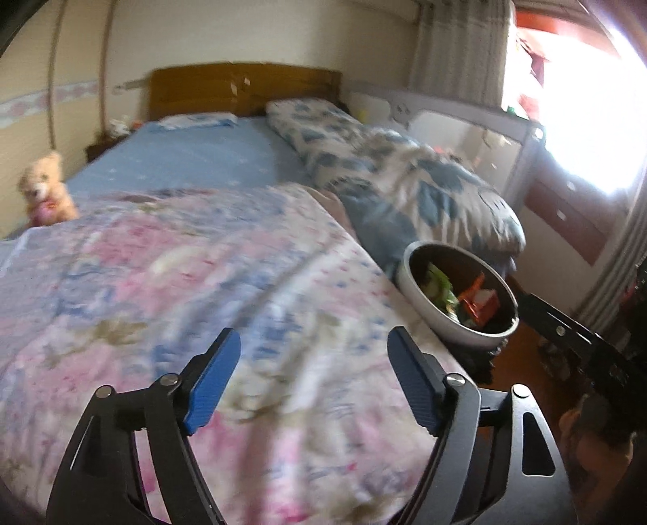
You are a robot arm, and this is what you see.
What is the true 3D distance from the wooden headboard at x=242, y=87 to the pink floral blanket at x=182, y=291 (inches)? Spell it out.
eighty-eight inches
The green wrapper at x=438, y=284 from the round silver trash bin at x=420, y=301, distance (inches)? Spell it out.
three inches
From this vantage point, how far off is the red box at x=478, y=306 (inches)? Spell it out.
thirteen inches
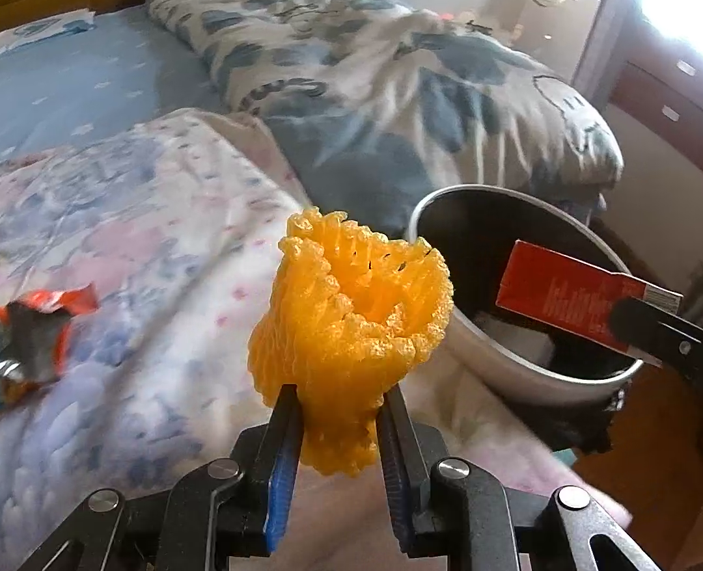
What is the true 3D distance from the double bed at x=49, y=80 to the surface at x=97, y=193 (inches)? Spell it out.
thirty-three inches
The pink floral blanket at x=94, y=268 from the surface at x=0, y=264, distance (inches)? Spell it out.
four inches
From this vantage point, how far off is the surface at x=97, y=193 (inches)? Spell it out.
eleven inches
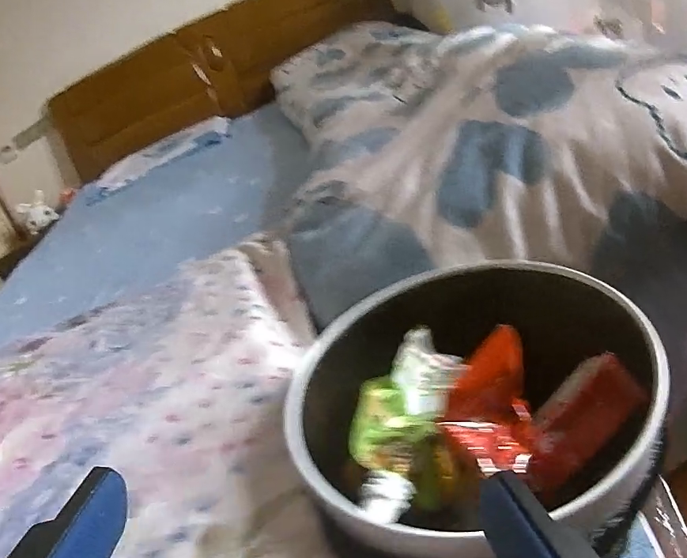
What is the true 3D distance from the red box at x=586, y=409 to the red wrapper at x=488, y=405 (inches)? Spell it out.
two inches
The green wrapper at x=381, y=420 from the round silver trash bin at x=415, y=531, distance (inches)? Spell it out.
three inches
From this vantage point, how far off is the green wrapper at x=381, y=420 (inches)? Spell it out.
nine inches
